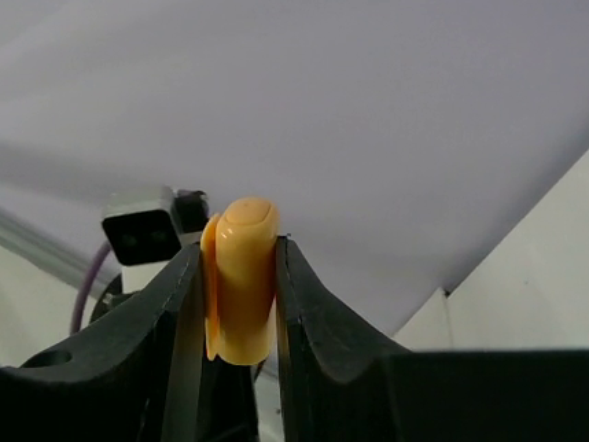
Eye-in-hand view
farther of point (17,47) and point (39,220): point (39,220)
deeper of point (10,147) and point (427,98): point (10,147)
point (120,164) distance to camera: 75.7 centimeters
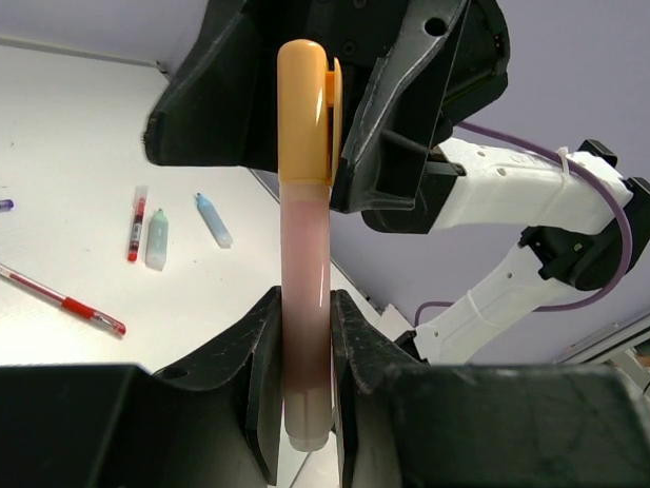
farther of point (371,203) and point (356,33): point (356,33)
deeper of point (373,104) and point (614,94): point (614,94)
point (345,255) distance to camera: 89.0 centimeters
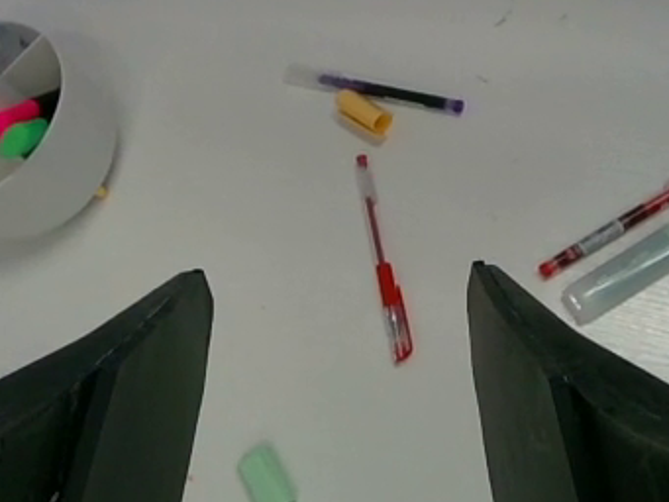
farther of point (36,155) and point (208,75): point (208,75)
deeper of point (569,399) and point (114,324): point (114,324)
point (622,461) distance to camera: 6.2 centimeters
